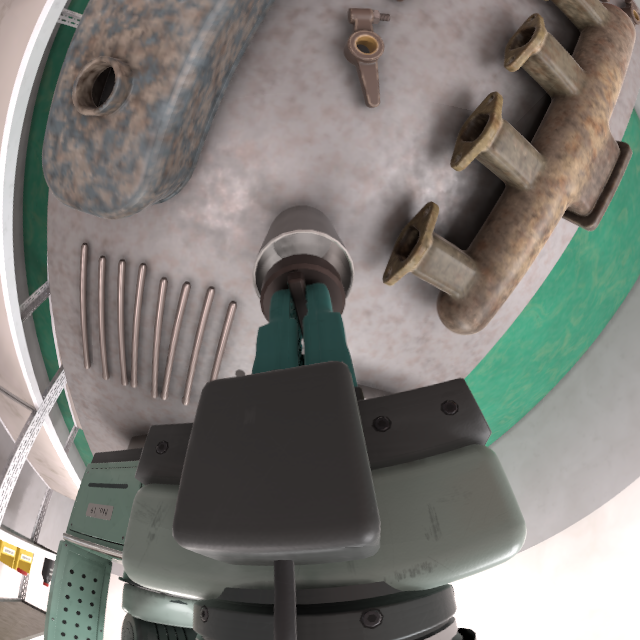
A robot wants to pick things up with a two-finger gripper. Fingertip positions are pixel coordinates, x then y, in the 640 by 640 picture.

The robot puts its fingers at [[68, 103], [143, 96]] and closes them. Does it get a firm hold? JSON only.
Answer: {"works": true}

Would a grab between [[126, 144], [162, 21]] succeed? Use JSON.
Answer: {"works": false, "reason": "slips"}

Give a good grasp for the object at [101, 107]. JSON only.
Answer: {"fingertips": [[92, 130], [121, 44]]}

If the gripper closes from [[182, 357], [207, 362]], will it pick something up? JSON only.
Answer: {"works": true}

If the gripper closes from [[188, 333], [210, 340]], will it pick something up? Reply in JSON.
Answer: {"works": true}

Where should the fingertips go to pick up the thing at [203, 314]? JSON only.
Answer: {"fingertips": [[184, 350], [207, 358]]}

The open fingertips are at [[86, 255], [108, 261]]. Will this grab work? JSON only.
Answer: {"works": false, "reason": "off_balance"}

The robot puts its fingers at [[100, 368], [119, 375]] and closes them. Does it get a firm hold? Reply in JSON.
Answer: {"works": false, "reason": "off_balance"}

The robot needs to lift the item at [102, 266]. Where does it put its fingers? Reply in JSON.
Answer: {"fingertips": [[94, 322], [113, 330]]}

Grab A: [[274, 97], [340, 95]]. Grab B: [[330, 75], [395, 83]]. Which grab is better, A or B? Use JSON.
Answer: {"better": "B", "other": "misses"}

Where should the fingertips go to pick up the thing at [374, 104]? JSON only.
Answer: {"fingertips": [[333, 69], [387, 74]]}

